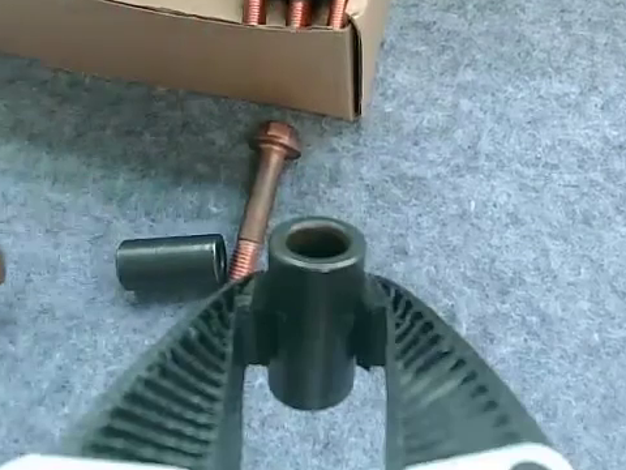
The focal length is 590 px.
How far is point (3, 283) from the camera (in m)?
0.22
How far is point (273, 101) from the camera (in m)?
0.23
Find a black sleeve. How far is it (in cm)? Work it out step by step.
Location: (312, 358)
Opposite edges: (316, 217), (316, 410)
Size in pixels = 410 - 217 = 193 px
True size ~ 3.9 cm
Distance from the camera = focal length * true size / size in pixels = 590 * 3.9 / 193 = 11.9 cm
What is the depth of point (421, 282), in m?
0.21
